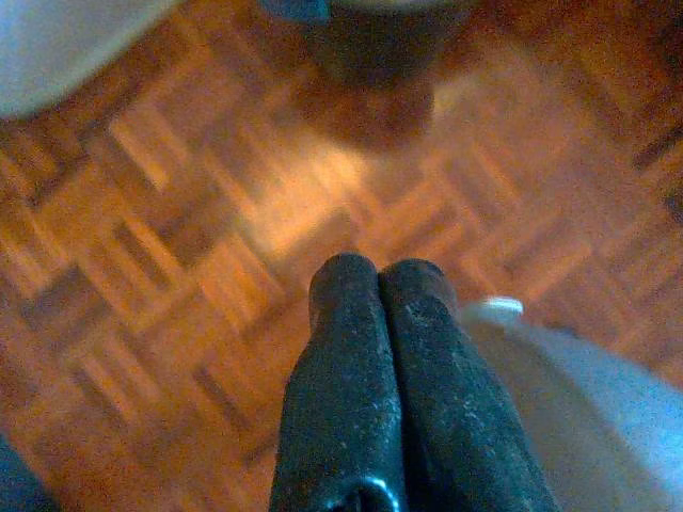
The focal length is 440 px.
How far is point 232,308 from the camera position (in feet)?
2.06

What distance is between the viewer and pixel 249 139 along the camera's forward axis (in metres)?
0.62

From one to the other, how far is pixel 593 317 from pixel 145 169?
0.70 meters

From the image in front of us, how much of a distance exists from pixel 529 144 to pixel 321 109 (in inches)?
12.06

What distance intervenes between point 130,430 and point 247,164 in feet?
1.44

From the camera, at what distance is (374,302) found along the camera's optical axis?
0.236 ft

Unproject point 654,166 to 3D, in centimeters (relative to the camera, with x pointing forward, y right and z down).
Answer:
(62.3, 45.9, -13.0)

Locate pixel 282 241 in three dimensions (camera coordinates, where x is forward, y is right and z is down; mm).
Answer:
(625, -90, -19)

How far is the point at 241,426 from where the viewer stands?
64.0 cm

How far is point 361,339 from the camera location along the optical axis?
67mm

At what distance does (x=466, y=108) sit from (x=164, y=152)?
442 millimetres

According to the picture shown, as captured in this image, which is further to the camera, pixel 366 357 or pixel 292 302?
pixel 292 302

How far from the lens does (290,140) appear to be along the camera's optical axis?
24.27 inches

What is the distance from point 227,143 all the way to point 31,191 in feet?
0.99

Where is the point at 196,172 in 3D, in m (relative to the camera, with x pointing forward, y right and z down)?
(0.620, -0.213, -0.120)

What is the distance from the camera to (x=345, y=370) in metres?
0.06

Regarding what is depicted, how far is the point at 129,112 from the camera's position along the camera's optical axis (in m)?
0.62

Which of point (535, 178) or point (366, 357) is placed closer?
point (366, 357)

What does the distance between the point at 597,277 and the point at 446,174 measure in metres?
0.27

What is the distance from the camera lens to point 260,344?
63.1 centimetres
